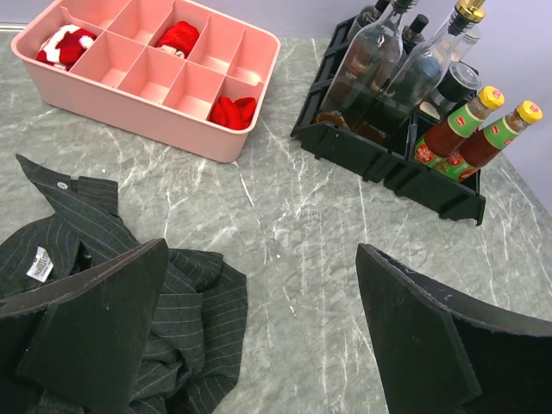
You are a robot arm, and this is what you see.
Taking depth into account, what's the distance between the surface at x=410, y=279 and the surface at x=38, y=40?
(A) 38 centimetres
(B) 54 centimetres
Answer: B
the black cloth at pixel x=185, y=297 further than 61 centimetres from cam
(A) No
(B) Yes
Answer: A
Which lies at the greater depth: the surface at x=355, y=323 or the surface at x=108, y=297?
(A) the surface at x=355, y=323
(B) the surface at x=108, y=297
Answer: A
